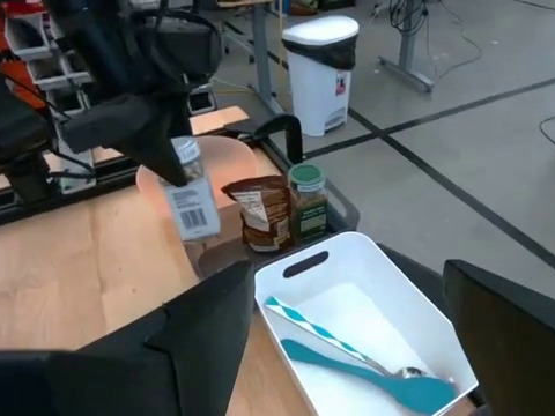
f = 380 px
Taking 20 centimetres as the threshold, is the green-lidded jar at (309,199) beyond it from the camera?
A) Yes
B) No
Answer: A
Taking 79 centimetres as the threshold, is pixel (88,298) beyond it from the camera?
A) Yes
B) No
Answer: B
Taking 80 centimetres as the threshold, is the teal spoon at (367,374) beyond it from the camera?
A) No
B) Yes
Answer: A
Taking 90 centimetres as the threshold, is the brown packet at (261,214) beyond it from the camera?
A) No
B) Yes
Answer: A
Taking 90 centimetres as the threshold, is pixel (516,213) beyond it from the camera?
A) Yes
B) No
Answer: A
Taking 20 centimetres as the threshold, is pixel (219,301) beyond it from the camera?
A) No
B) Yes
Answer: A
